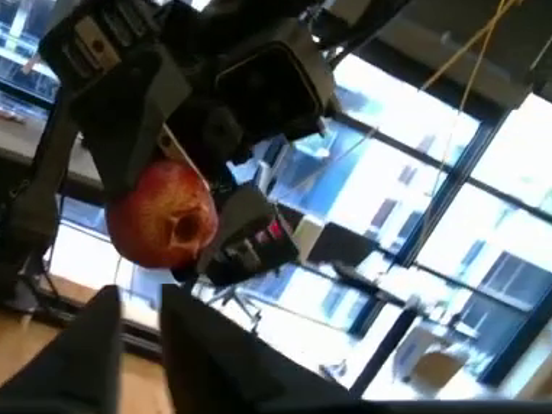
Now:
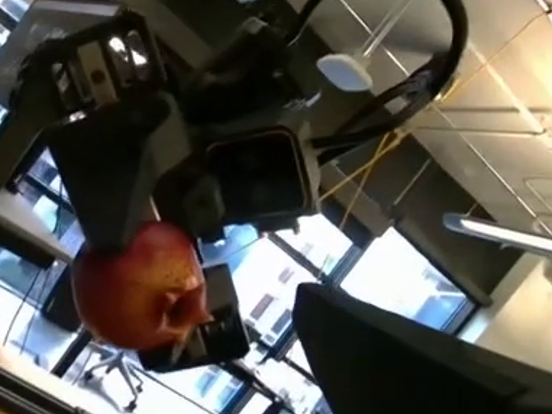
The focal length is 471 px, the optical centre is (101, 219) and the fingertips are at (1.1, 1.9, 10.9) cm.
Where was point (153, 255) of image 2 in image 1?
[156, 188]
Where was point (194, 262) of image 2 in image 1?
[202, 186]
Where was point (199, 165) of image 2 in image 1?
[209, 97]
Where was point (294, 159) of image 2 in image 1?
[296, 69]
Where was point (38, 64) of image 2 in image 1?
[54, 47]
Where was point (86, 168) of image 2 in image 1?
[101, 127]
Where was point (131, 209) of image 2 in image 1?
[134, 154]
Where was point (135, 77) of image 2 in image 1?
[134, 35]
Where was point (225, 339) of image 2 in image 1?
[277, 248]
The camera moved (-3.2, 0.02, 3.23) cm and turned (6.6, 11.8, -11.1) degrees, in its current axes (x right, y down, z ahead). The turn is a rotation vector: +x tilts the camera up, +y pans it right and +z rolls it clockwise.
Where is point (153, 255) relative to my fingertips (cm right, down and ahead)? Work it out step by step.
Same point in image 1: (156, 188)
Lens distortion: small
Corrected for the turn = (156, 188) rotated by (-6.6, -11.8, 11.1) degrees = (59, 244)
Parallax in x = 59 - 153 = -94 px
Pixels from centre = 59 - 101 = -42 px
Depth = (focal length * move right - pixels from centre * move ahead) / parallax = (471 * (-3.2) - (-42) * 3.23) / (-94) = (-1507.2 - (-135.66)) / (-94) = -1371.54 / (-94) = 14.6 cm
Right of the camera = (x - centre x) * depth / focal length = (153 - 101) * 14.6 / 471 = 1.6 cm
Down from the camera = (y - centre y) * depth / focal length = (255 - 219) * 14.6 / 471 = 1.1 cm
Offset = (right, down, depth) - fingertips = (1.6, 1.1, 14.6) - (1.1, 1.9, 10.9) = (0.5, -0.8, 3.7) cm
If I closed now, would that point be between the fingertips? no
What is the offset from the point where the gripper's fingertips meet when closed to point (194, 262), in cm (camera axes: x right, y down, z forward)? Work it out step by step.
Same point in image 1: (202, 186)
Lens distortion: small
Corrected for the turn = (202, 186) rotated by (-6.6, -11.8, 11.1) degrees = (103, 251)
Parallax in x = 103 - 194 = -91 px
Pixels from centre = 103 - 101 = 2 px
Depth = (focal length * move right - pixels from centre * move ahead) / parallax = (471 * (-3.2) - 2 * 3.23) / (-91) = (-1507.2 - 6.46) / (-91) = -1513.66 / (-91) = 16.6 cm
Right of the camera = (x - centre x) * depth / focal length = (194 - 101) * 16.6 / 471 = 3.3 cm
Down from the camera = (y - centre y) * depth / focal length = (262 - 219) * 16.6 / 471 = 1.5 cm
Offset = (right, down, depth) - fingertips = (3.3, 1.5, 16.6) - (1.1, 1.9, 10.9) = (2.2, -0.4, 5.7) cm
If I closed now, would that point be between the fingertips? no
